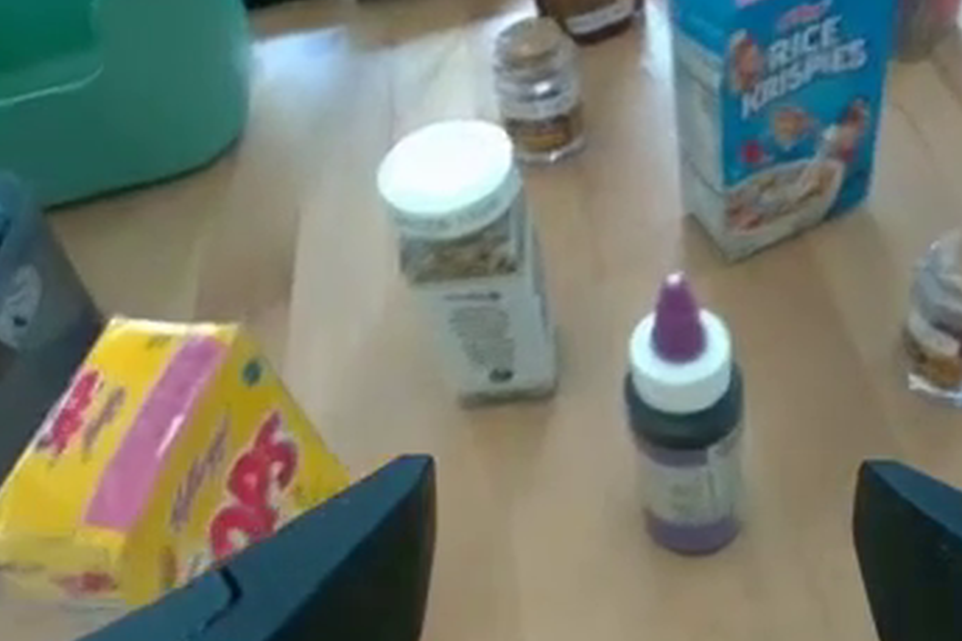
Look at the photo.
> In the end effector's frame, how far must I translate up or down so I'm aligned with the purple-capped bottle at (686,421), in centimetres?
Shift 5.2 cm down.
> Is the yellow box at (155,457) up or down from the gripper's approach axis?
In the tool frame, the vertical direction toward the yellow box at (155,457) is down.
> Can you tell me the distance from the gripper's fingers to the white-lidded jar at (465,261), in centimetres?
Around 20.2 cm to the white-lidded jar at (465,261).
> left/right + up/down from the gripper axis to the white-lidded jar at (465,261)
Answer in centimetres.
Move the gripper 4.2 cm left and 2.3 cm down.
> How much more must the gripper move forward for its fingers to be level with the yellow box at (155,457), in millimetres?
The yellow box at (155,457) is 99 mm ahead.
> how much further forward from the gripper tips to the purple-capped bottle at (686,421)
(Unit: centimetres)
About 13.4 cm.
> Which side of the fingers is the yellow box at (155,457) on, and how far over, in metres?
Maybe 0.109 m left.
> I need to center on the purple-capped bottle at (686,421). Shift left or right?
It's right for the purple-capped bottle at (686,421).
